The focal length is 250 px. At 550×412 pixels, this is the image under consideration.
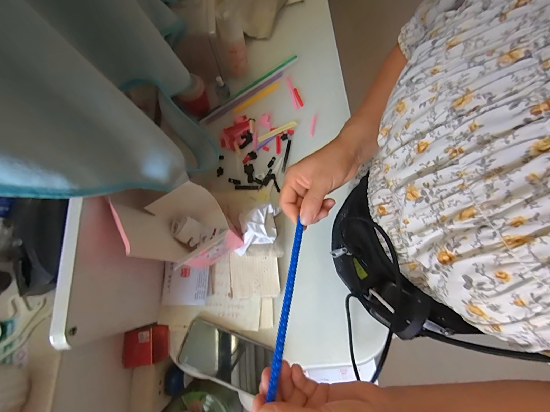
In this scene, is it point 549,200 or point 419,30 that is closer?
point 549,200

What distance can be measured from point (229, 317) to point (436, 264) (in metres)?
0.363

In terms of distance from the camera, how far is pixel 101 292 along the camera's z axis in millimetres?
436

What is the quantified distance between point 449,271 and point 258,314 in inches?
13.36

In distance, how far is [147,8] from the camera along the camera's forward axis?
1.279 feet

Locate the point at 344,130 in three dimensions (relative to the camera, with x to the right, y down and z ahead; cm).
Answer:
(8.6, -9.4, 31.6)

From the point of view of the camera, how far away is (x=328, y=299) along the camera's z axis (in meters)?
0.510

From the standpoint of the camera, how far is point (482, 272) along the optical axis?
168 millimetres

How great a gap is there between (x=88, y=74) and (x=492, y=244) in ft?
1.100

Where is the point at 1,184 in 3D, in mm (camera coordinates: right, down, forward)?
(-211, -16, 196)

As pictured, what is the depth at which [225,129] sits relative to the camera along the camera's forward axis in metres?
0.556

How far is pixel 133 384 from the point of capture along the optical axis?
432 millimetres

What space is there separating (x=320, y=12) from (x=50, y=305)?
2.707 ft

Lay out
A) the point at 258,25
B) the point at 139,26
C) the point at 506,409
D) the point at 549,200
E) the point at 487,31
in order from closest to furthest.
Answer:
the point at 549,200
the point at 487,31
the point at 506,409
the point at 139,26
the point at 258,25

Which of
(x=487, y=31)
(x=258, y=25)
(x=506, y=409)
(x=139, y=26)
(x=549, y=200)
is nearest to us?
(x=549, y=200)

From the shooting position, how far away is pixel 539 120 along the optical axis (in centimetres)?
15.0

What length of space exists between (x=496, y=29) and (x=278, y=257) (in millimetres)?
389

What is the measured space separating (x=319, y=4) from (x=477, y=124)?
27.17 inches

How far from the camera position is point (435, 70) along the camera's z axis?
0.201m

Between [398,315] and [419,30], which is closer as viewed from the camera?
[398,315]

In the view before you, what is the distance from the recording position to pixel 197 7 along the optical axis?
1.658 feet

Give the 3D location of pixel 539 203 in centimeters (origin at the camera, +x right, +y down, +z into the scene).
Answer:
(15.3, -0.2, 14.7)

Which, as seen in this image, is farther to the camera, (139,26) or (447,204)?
(139,26)
